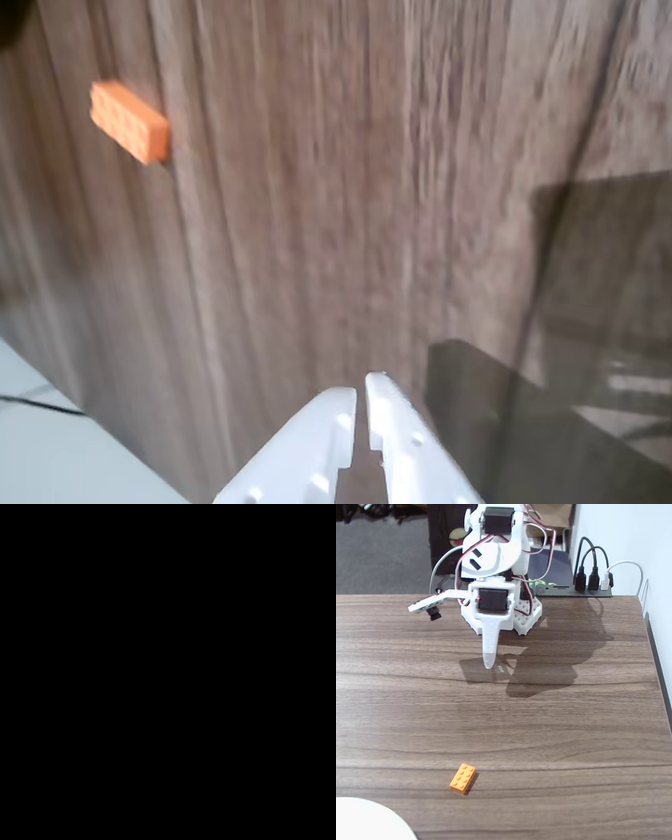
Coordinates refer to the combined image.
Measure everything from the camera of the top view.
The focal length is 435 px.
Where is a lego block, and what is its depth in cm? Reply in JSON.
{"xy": [130, 123], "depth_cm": 16.9}
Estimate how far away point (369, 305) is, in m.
0.140
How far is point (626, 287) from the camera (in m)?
0.094
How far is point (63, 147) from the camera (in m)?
0.234
